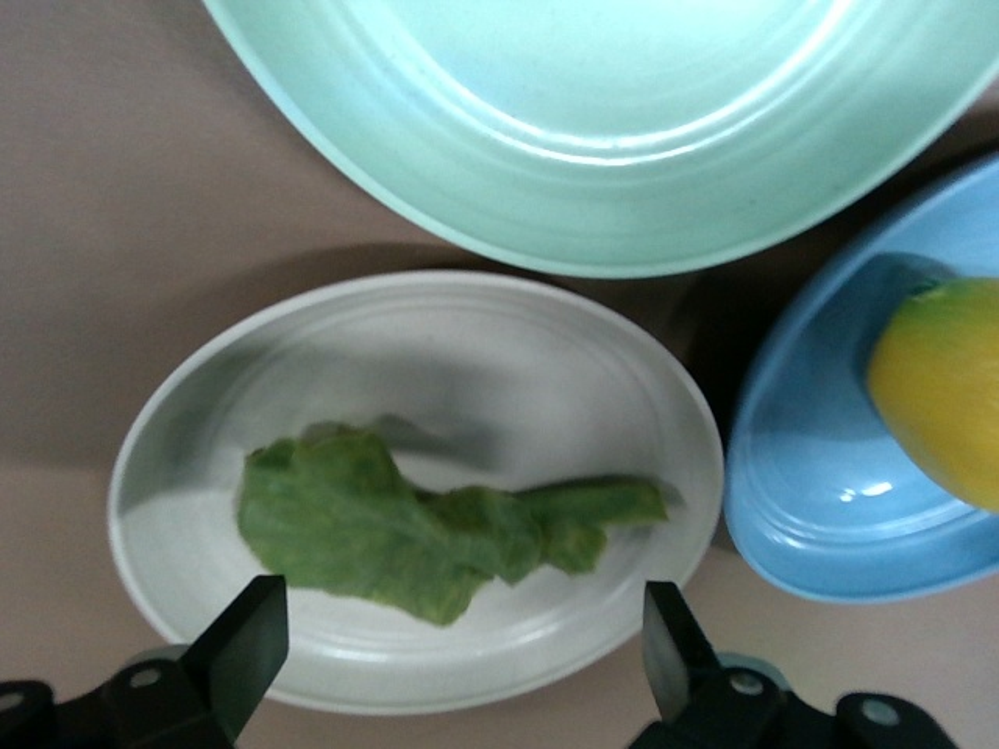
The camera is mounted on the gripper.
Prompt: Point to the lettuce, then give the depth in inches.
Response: (x=408, y=532), 8 inches

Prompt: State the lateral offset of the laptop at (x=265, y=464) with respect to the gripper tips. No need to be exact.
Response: not found

